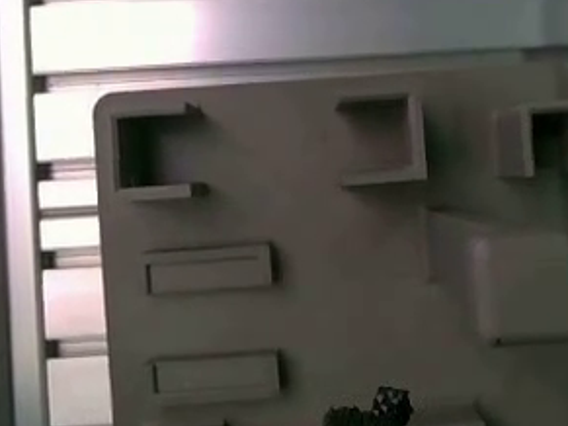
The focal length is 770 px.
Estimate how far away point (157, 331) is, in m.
0.34
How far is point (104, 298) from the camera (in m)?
0.34
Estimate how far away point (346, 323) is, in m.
0.34
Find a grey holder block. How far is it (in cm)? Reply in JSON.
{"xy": [514, 276], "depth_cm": 20.5}
